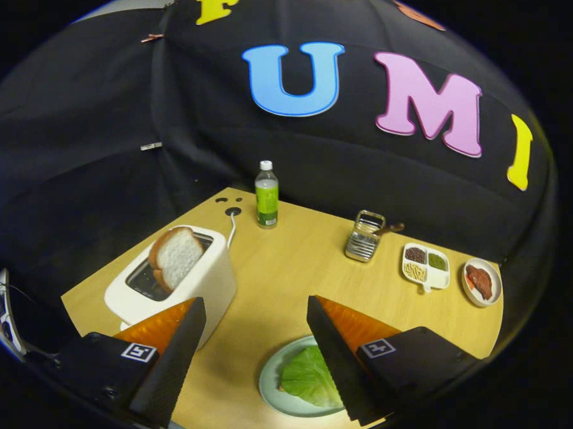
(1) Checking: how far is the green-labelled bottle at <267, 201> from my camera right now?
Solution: Approx. 0.560 m
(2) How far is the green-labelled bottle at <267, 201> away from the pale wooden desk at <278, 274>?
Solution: Approx. 0.226 m
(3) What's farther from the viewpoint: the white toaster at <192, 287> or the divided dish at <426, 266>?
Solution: The divided dish
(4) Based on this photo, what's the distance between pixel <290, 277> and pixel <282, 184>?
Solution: Approx. 0.422 m
